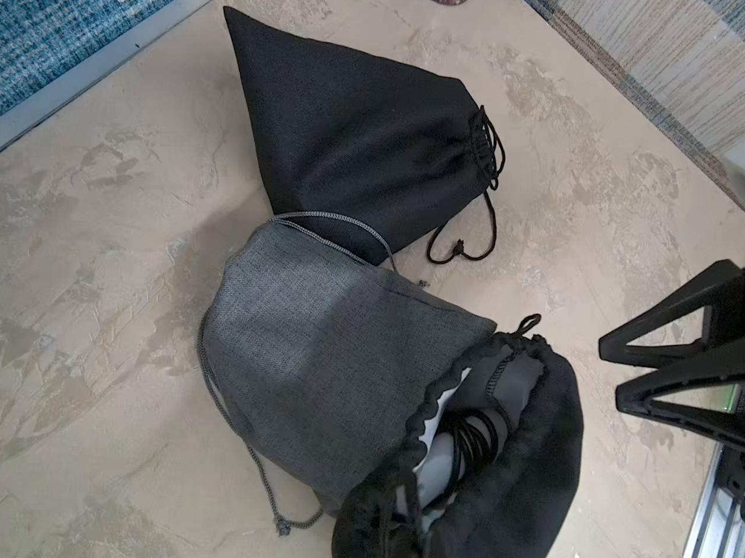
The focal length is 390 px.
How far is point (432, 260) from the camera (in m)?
0.398
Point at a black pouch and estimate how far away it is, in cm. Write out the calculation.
Position in the image: (376, 138)
Edge pixels: (332, 210), (381, 57)
Size in the image = √((381 − 332)² + (210 − 57)²) = 161 px
Actual size ≈ 13.0 cm
Depth = focal length × actual size ÷ size in the image = 390 × 13.0 ÷ 161 = 31.5 cm
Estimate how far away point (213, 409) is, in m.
0.315
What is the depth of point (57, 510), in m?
0.273
